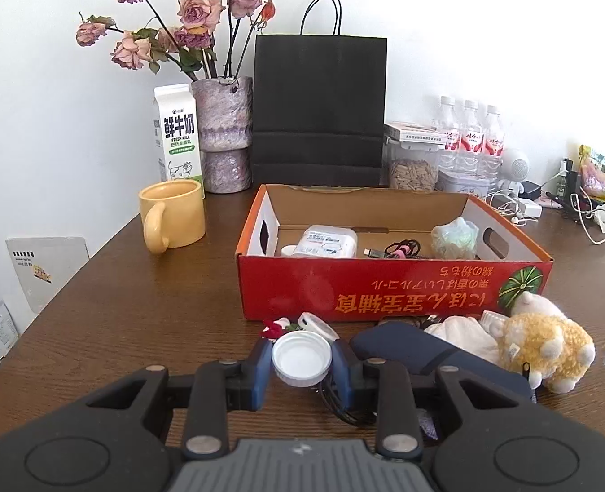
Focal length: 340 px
Question: Compute the depth of the surface at (176,94) in camera coordinates. Use a full sentence.
Answer: Seen from the camera, the surface at (176,94) lies at a depth of 561 mm.

Question: Compute the depth of the surface at (560,146) in camera coordinates. Use a full sentence.
Answer: Seen from the camera, the surface at (560,146) lies at a depth of 690 mm.

Question: Compute the depth of the surface at (175,358) in camera coordinates. Use a full sentence.
Answer: Seen from the camera, the surface at (175,358) lies at a depth of 269 mm.

Question: Compute the depth of the surface at (322,138) in camera coordinates. Use a full sentence.
Answer: Seen from the camera, the surface at (322,138) lies at a depth of 627 mm.

Question: Compute the depth of the surface at (59,194) in camera coordinates. Use a full sentence.
Answer: Seen from the camera, the surface at (59,194) lies at a depth of 799 mm.

Question: Compute the depth of the surface at (388,423) in camera coordinates. Use a full sentence.
Answer: Seen from the camera, the surface at (388,423) lies at a depth of 64 mm.

